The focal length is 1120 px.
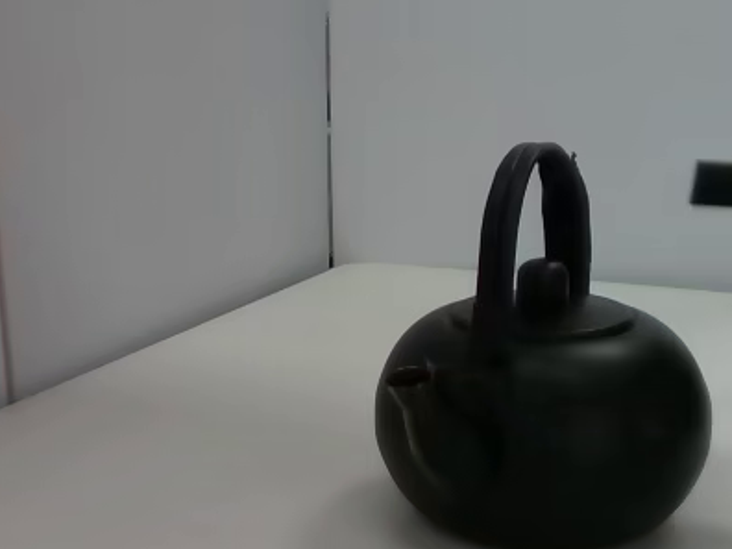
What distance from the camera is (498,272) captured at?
41.9 centimetres

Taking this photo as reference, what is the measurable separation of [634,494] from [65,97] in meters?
0.411

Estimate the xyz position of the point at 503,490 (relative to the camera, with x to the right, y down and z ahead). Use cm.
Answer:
(5.1, 8.0, 41.9)

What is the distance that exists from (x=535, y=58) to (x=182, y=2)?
28.9cm

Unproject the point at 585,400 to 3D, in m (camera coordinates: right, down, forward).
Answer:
(0.080, 0.046, 0.416)

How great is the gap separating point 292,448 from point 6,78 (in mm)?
260

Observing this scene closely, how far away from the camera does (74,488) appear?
514mm

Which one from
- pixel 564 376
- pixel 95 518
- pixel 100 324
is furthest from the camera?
pixel 100 324

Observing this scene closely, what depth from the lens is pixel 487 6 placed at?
90.2cm

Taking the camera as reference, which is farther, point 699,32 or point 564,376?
point 699,32

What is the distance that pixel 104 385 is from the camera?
66.9cm

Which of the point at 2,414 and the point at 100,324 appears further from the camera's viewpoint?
the point at 100,324

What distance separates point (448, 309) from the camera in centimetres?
47.2

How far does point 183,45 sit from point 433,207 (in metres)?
0.281

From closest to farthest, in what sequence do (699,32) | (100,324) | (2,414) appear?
(2,414), (100,324), (699,32)

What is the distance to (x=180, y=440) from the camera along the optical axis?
22.63 inches

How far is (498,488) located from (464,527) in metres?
0.031

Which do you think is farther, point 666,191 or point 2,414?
point 666,191

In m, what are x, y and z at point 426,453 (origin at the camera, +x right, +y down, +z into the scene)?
(0.023, 0.068, 0.426)

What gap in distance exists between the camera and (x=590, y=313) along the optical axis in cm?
44.9

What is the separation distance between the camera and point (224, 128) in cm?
82.2

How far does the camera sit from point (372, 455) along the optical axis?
1.806 ft

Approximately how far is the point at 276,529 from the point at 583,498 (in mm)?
131
